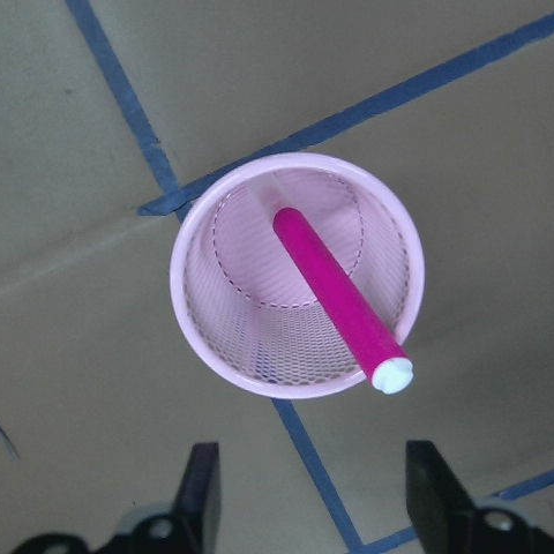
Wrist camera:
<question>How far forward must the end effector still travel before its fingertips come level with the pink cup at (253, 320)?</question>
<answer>10.4cm.</answer>
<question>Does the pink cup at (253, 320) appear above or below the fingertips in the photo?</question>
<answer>Above.</answer>
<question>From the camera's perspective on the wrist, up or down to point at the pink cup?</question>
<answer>Up.</answer>
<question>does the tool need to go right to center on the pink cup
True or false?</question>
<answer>False.</answer>
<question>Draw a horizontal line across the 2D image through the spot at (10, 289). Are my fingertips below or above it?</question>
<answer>Below.</answer>
